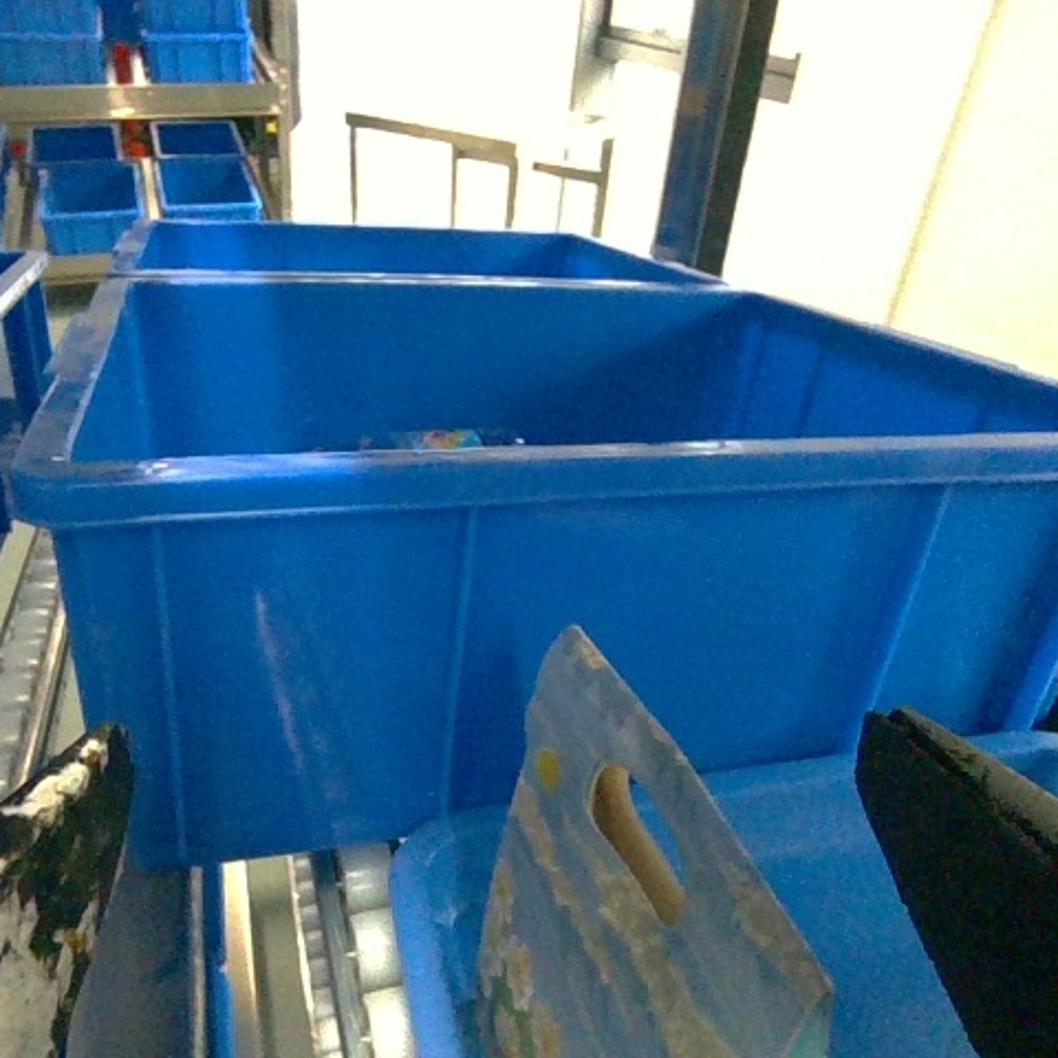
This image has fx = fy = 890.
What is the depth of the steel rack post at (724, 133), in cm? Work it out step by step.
Physical span ≈ 6.8 cm
Edges: (675, 125), (751, 138)
Span in the image = √((751 − 675)² + (138 − 125)²) = 77 px
Depth = focal length × physical span / span in the image = 890 × 6.8 / 77 = 78.6 cm
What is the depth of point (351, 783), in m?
0.334
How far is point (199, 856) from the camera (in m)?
0.333
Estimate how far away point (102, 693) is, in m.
0.288
